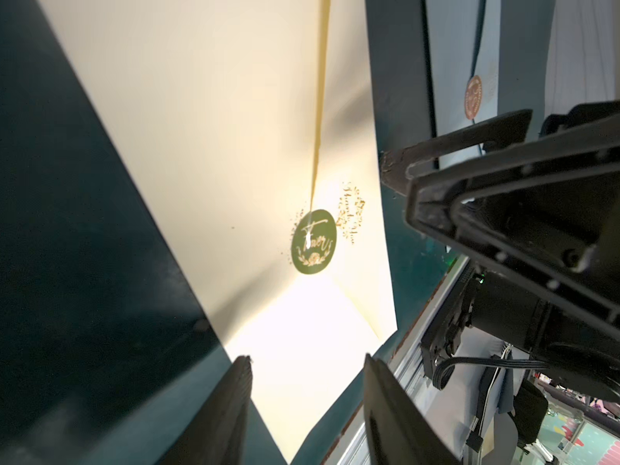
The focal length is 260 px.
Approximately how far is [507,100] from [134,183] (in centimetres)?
34.1

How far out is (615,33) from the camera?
0.309 meters

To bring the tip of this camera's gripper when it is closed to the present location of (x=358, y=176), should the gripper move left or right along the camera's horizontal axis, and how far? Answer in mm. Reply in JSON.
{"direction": "right", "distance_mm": 25}

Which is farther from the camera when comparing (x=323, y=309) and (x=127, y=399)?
(x=323, y=309)

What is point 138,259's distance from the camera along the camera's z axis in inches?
3.13

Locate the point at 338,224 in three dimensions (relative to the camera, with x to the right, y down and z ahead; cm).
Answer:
(1.5, -0.4, 13.6)

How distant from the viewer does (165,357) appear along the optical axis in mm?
92

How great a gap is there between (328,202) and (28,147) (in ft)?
0.330

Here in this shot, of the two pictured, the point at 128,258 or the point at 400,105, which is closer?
the point at 128,258

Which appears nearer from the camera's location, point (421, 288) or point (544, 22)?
point (421, 288)

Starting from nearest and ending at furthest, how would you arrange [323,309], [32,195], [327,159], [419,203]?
[32,195], [419,203], [327,159], [323,309]

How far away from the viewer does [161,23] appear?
2.71 inches

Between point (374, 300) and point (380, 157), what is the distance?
8.9 centimetres

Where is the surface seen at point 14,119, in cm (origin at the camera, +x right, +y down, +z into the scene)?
(-6.5, -2.3, 5.7)

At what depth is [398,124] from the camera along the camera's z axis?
150 millimetres

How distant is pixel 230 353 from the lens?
0.363 feet

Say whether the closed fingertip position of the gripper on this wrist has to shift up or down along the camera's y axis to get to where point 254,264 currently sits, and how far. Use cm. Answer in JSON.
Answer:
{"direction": "up", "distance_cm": 3.5}

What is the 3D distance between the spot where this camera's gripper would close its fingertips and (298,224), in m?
0.056

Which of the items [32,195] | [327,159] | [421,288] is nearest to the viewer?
[32,195]

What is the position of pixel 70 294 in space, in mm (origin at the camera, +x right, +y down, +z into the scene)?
(-64, 15, 71)

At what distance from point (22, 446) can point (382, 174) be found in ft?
0.548

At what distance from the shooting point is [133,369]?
0.086 meters

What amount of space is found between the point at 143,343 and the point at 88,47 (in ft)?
0.261

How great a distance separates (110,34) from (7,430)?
0.099 metres

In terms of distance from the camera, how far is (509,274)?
0.290 ft

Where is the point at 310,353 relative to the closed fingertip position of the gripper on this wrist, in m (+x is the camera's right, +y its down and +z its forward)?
(0.000, 0.015, 0.049)

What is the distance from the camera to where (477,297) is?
0.947 ft
